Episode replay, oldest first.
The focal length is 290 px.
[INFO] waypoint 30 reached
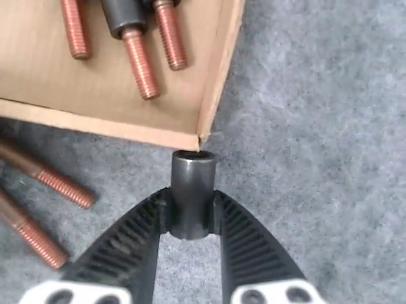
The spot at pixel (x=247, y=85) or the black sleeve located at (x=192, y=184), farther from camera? I'd go with the spot at pixel (x=247, y=85).
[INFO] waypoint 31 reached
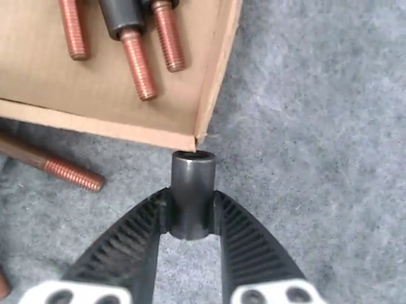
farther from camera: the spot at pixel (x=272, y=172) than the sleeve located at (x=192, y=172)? yes
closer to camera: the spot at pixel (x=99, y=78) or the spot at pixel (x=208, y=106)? The spot at pixel (x=208, y=106) is nearer.
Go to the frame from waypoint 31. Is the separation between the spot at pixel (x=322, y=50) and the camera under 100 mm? no
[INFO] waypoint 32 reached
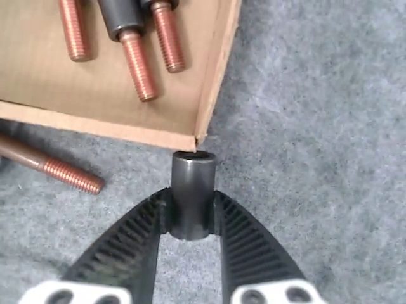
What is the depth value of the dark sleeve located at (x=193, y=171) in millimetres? That's 114 mm.
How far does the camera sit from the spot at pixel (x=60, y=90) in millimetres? Roughly 150 mm from the viewpoint.
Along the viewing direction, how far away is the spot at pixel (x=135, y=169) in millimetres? 155 mm or so.
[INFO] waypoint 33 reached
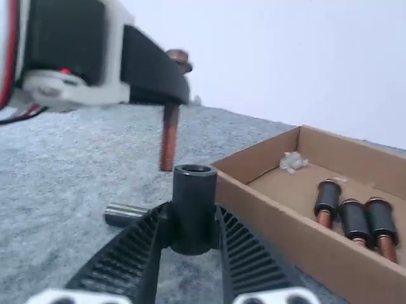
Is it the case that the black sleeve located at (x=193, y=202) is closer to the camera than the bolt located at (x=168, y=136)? yes
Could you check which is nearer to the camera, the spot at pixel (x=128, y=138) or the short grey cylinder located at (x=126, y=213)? The short grey cylinder located at (x=126, y=213) is in front.
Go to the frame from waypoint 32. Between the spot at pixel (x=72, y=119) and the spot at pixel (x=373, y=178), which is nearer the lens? the spot at pixel (x=72, y=119)
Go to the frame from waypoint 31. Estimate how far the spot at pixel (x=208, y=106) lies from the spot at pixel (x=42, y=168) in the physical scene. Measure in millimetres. approx 88 mm
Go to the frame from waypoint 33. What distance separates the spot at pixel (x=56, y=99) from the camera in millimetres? Roughly 93 mm.
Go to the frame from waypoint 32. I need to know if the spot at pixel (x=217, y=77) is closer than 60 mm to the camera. no
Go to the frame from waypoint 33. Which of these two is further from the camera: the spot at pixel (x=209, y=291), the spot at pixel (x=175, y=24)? The spot at pixel (x=175, y=24) is more distant.
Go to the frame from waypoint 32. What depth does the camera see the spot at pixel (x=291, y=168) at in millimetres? Roughly 159 mm.
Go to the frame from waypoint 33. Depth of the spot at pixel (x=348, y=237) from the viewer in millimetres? Roughly 198 mm from the viewpoint.
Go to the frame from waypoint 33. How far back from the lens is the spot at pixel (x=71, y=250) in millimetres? Its depth is about 199 mm.
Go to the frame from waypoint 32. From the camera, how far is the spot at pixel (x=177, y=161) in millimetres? That's 116 mm.
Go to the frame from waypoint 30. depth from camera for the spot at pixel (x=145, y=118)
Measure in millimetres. 150 mm.
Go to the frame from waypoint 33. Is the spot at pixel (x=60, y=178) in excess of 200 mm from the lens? yes
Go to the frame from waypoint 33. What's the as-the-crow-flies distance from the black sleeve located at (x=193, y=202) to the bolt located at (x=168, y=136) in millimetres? Around 59 mm, point to point.
